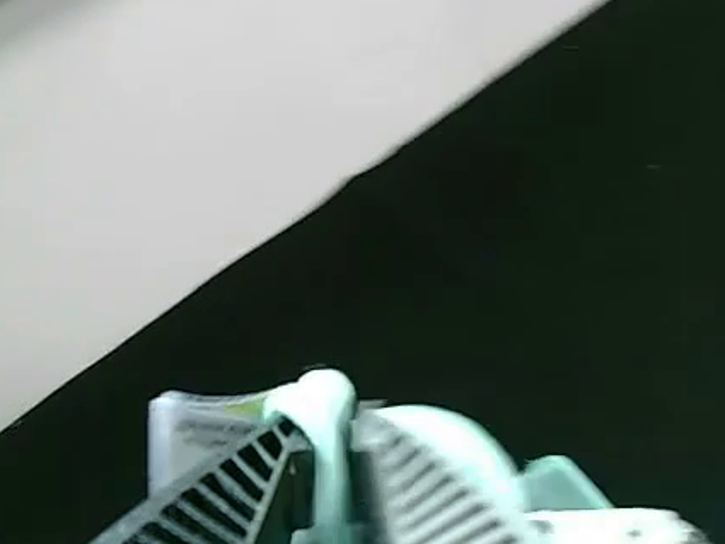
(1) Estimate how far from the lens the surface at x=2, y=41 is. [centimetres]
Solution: ~43.9 cm
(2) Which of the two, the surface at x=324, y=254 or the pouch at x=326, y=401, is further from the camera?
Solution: the surface at x=324, y=254
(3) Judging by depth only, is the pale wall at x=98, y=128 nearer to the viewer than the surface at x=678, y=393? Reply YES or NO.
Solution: NO
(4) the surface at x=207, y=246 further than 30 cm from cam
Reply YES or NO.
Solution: YES
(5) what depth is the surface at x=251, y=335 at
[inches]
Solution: ~20.7 in
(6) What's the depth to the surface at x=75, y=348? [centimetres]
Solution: ~53.3 cm
